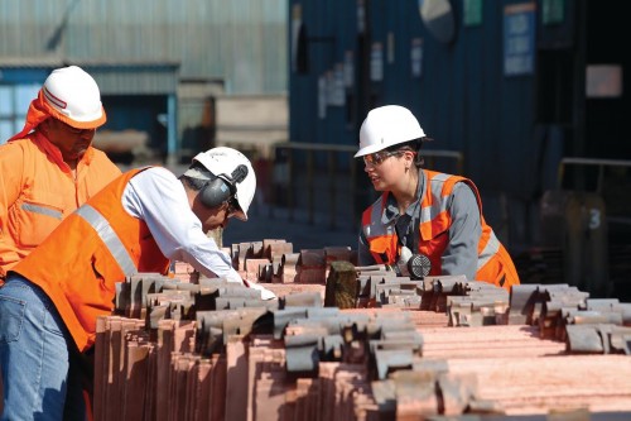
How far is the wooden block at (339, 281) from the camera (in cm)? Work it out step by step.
Edge pixels: (343, 260), (340, 308)
Real size ≈ 20.3 cm
Size in the image = √((343 − 340)² + (308 − 260)²) = 48 px
Focal length ≈ 2630 px
Depth = focal length × real size ÷ size in the image = 2630 × 20.3 ÷ 48 = 1112.3 cm
